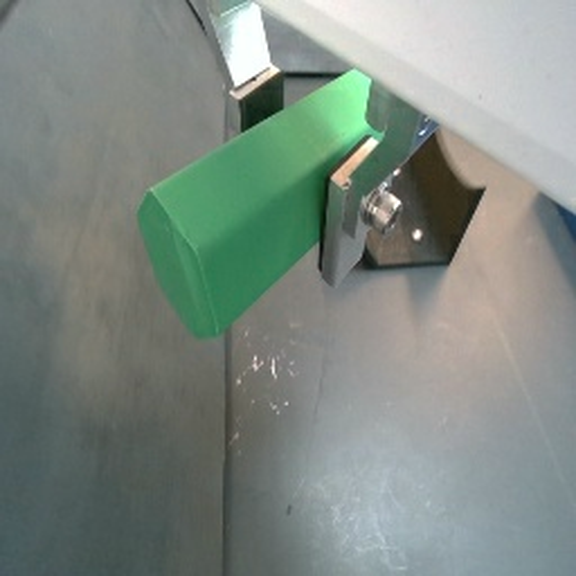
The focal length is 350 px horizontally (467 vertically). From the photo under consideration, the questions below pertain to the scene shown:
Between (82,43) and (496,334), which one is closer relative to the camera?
(82,43)

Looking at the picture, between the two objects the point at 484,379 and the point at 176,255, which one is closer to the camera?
the point at 176,255

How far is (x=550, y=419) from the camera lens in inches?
10.99

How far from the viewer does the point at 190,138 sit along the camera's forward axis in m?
0.36

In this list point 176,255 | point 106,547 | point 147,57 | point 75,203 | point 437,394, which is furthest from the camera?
point 147,57

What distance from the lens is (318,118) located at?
0.12m

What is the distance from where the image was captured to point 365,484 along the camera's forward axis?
251mm

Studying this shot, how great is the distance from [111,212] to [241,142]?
17.6 centimetres

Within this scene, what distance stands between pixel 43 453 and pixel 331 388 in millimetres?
195

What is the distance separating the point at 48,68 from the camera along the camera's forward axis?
25.5 centimetres

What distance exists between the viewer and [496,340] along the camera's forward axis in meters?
0.31

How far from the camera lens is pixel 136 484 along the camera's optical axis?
0.19 meters

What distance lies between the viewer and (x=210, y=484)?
0.759 ft

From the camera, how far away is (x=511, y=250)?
36.4 centimetres

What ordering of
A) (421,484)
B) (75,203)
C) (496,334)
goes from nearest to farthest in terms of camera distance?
(75,203) < (421,484) < (496,334)

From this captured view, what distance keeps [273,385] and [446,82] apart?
0.24m

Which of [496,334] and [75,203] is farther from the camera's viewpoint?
[496,334]

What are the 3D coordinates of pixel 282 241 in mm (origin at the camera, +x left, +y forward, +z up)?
(0, 113, 11)

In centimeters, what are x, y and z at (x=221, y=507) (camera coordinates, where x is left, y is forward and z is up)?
(4.0, 23.2, -11.0)

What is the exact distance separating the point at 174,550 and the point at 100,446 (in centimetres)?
6.1

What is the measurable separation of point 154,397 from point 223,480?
0.228 feet

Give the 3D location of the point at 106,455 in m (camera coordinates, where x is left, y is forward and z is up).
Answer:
(0.094, 0.188, -0.068)

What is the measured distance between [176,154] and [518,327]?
1.120 ft
